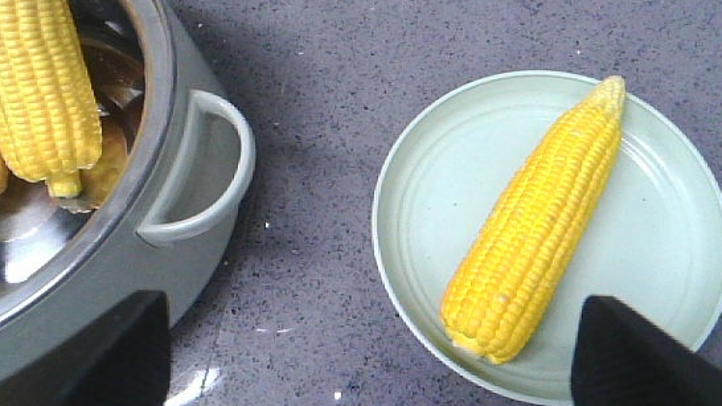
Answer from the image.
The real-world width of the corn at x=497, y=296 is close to 47 millimetres.
